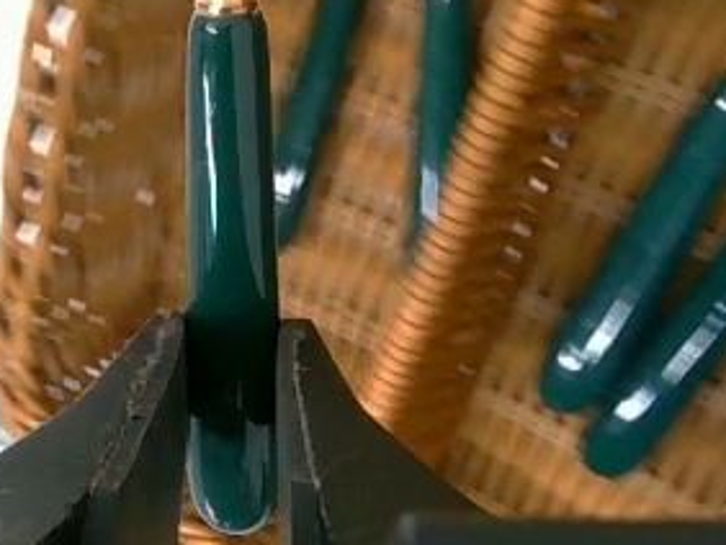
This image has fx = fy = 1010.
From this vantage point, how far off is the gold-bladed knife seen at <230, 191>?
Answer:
Depth: 13.2 cm.
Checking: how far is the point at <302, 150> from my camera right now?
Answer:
Somewhere near 24.3 cm.
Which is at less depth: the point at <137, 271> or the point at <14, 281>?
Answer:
The point at <14, 281> is closer to the camera.
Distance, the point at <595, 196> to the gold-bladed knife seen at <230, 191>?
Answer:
Somewhere around 11.5 cm.
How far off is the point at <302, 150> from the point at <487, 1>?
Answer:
Roughly 5.6 cm in a straight line.
